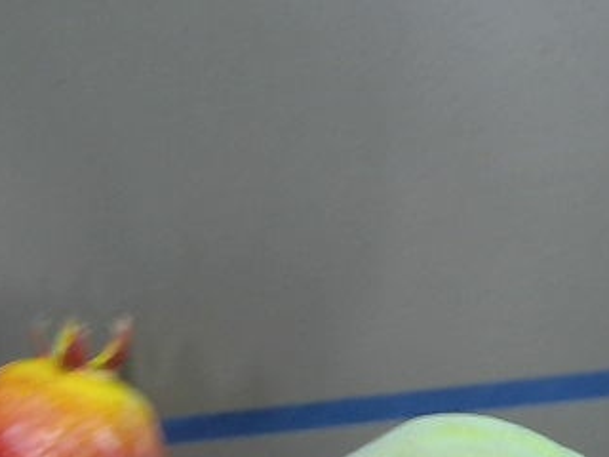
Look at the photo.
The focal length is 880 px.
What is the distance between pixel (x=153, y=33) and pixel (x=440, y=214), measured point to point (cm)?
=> Somewhere around 14.7 cm.
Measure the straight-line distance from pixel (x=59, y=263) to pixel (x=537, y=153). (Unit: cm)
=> About 20.8 cm.
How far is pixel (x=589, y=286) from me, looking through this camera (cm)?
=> I'd say 36.8 cm.
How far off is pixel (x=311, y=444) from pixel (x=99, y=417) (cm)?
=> Best guess: 8.8 cm.
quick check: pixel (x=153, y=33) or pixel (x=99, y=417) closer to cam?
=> That's pixel (x=99, y=417).
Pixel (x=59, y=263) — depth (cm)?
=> 37.7 cm.
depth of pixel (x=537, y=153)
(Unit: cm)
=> Around 37.4 cm.
